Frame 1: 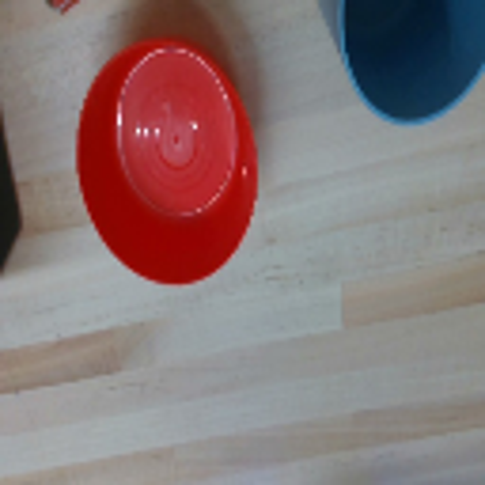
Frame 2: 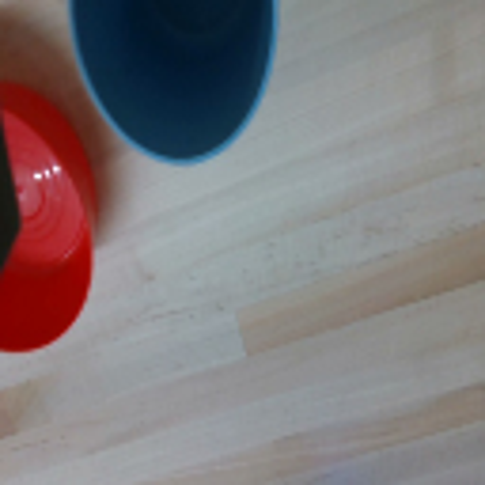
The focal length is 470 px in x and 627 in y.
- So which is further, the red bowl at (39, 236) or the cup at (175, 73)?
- the red bowl
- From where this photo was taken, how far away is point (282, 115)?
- ~28.8 cm
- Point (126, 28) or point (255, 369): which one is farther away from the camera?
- point (255, 369)
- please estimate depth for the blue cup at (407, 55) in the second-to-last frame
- ~27.8 cm
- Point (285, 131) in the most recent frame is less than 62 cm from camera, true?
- yes
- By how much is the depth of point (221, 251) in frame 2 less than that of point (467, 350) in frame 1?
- 8.5 cm
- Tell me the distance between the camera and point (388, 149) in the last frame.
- ~29.7 cm
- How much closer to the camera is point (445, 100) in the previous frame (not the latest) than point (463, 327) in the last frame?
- 11.9 cm
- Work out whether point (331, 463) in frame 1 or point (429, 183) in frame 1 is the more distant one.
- point (331, 463) in frame 1
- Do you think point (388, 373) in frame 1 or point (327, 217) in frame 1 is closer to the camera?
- point (327, 217) in frame 1
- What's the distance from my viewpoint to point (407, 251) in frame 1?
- ~37.4 cm
